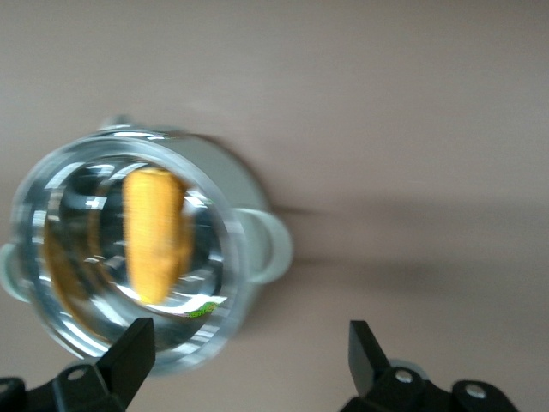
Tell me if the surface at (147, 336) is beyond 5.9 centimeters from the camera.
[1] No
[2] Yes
2
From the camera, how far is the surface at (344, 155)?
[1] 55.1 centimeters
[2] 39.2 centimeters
2
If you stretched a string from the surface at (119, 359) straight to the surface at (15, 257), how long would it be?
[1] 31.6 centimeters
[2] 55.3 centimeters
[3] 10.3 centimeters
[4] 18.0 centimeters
1
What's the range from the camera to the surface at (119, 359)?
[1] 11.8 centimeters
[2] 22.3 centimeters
1
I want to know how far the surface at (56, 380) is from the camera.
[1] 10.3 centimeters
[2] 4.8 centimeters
1
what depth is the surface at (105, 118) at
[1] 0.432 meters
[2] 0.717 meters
1
